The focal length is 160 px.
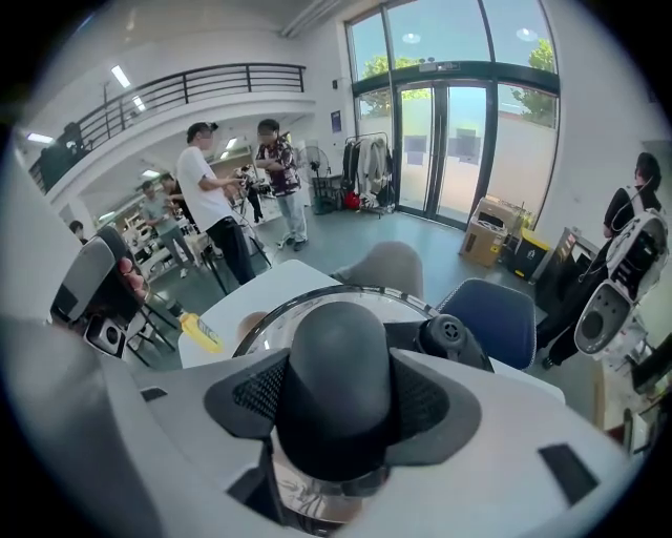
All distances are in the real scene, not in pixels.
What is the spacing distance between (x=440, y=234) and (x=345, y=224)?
1.961m

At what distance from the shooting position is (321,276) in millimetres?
714

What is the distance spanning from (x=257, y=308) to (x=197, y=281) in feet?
9.319

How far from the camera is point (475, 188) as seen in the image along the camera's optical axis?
2.179 metres

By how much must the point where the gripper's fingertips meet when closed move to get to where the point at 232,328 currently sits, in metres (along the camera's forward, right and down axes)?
(0.429, -0.406, 0.160)

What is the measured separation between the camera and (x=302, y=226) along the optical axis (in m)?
2.639

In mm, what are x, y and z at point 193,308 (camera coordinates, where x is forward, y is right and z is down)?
(1848, -2151, 513)

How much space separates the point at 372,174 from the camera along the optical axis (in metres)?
3.083

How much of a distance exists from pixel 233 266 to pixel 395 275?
1.631 metres

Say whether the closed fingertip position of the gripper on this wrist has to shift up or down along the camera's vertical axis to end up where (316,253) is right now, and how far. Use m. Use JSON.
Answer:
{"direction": "up", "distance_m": 0.386}

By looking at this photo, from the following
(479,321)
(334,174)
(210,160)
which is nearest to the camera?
(479,321)

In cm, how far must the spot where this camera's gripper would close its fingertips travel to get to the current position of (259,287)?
70.1

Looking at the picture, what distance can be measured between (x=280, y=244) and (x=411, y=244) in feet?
7.642

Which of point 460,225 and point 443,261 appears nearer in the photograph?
point 443,261

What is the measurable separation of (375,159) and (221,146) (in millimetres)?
6007

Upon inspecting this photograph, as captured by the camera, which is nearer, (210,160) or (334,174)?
(334,174)

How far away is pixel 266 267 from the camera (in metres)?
2.344

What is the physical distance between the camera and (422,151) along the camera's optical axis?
2548 millimetres

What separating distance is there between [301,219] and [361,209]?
6.746 feet

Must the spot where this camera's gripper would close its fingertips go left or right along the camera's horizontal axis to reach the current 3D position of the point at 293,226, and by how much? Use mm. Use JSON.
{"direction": "left", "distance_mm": 765}

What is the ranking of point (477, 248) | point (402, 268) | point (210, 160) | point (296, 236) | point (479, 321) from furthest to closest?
point (210, 160), point (296, 236), point (477, 248), point (402, 268), point (479, 321)

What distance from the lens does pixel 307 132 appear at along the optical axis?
407.6cm

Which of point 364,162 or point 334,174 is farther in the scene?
point 334,174

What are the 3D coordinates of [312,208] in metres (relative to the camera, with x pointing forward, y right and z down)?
(4.500, -0.778, -1.949)

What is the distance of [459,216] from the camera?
8.889 ft

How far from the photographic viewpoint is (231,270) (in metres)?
1.611

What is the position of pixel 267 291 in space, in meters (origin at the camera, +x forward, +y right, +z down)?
(0.680, -0.322, 0.080)
